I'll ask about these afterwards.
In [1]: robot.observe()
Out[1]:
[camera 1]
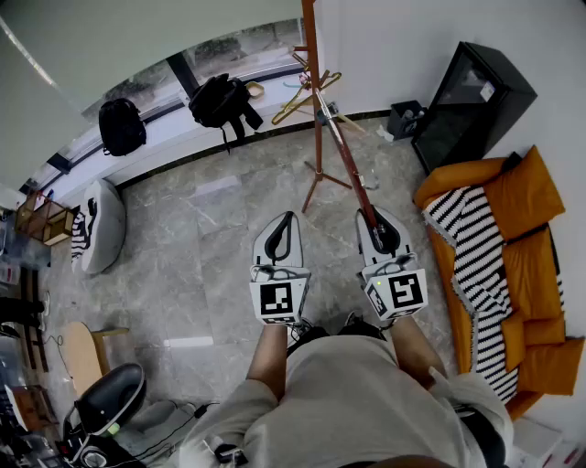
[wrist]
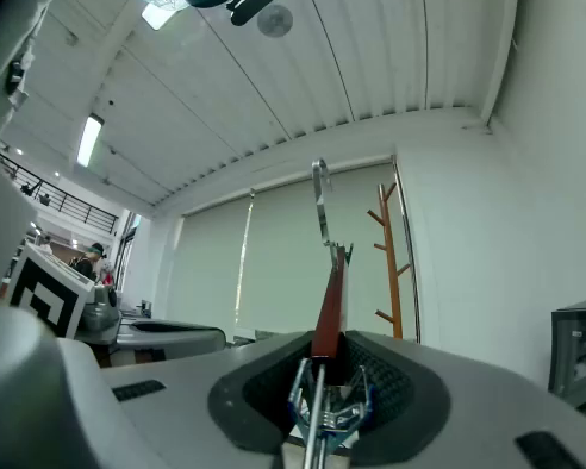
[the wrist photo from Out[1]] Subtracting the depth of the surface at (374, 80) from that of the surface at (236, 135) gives eighty centimetres.
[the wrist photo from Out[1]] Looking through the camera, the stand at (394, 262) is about fifty-nine centimetres away.
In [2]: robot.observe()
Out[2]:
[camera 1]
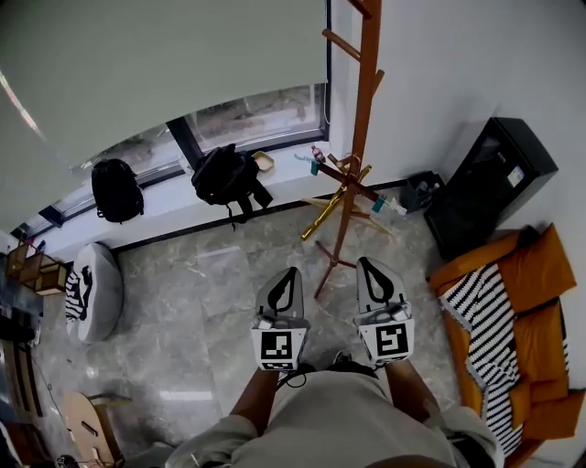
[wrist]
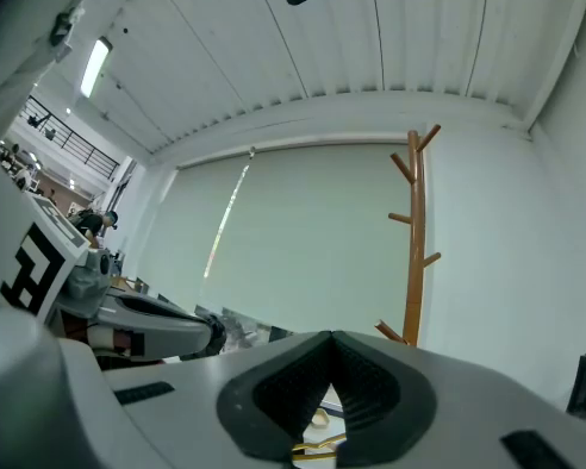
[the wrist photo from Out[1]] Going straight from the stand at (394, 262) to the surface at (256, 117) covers one hundred ninety-three centimetres.
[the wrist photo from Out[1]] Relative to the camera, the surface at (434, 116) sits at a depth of one hundred twenty centimetres.
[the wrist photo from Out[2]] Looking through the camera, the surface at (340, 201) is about one hundred thirty-three centimetres away.
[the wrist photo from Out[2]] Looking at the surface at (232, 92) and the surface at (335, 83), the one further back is the surface at (232, 92).
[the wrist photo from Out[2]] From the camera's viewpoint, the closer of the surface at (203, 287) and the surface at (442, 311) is the surface at (442, 311).
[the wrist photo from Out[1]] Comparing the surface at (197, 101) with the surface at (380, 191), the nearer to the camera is the surface at (380, 191).
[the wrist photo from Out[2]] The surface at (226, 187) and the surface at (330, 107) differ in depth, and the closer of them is the surface at (330, 107).
